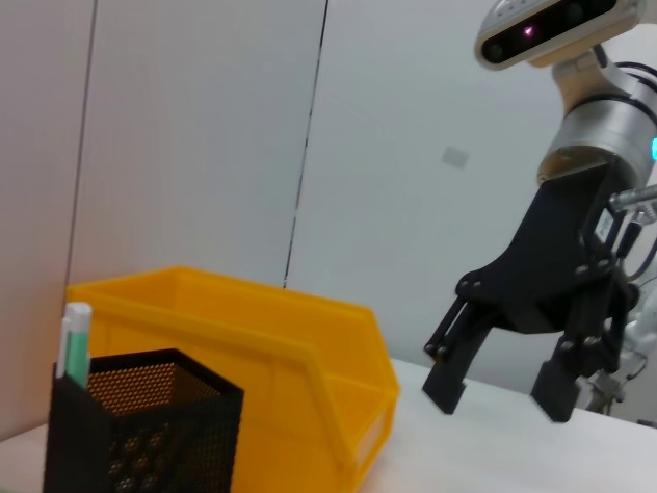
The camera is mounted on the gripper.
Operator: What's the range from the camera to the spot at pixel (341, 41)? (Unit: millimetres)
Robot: 816 mm
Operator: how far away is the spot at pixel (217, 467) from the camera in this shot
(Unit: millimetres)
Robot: 321 mm
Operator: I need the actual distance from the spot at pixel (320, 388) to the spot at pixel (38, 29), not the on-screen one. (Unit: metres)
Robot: 0.296 m
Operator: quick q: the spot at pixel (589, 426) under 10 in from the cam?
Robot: no
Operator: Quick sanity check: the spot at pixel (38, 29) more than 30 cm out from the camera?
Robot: yes
